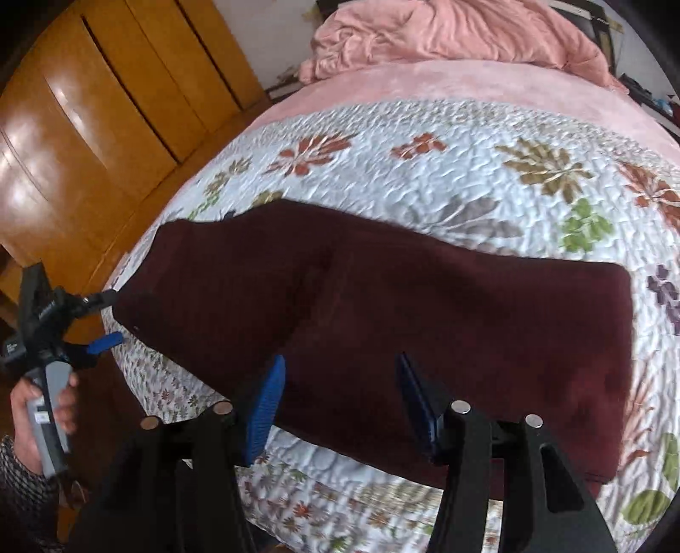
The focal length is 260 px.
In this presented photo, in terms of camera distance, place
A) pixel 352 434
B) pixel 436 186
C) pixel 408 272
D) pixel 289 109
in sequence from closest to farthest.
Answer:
1. pixel 352 434
2. pixel 408 272
3. pixel 436 186
4. pixel 289 109

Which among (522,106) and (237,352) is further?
(522,106)

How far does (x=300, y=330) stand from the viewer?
0.688ft

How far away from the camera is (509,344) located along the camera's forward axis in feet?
0.476

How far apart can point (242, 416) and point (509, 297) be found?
0.591 feet

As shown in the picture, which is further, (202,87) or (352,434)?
(202,87)

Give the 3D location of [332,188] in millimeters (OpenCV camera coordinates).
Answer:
(-7, -131, 322)

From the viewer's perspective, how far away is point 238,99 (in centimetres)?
167.8

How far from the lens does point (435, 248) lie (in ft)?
0.659

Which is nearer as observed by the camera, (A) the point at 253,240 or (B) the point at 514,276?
(B) the point at 514,276

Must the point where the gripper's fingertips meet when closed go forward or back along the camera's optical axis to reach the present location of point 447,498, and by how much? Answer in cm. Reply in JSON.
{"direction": "back", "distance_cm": 8.7}

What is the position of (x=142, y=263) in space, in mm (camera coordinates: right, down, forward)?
(-398, -53, 419)

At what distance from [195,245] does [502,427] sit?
40.7cm

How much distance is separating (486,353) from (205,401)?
239 millimetres

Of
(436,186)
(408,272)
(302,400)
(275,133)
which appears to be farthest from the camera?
(275,133)

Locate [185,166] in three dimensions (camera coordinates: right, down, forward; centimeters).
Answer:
(-111.6, -89.9, 151.9)

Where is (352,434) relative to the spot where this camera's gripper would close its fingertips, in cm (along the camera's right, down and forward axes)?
(0.8, 5.8, 2.3)

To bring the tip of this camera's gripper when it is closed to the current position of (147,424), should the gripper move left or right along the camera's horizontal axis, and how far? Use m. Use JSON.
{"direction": "left", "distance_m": 0.063}

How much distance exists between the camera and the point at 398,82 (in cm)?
58.0

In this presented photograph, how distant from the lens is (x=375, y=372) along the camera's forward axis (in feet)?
0.562

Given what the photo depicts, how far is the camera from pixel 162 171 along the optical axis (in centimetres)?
137.6

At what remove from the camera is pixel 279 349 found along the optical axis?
0.677ft

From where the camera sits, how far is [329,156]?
383 millimetres

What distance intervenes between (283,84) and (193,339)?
6.396ft

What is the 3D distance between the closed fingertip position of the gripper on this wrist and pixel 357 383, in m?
0.052

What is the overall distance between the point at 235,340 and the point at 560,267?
0.290 metres

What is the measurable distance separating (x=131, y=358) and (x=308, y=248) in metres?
0.313
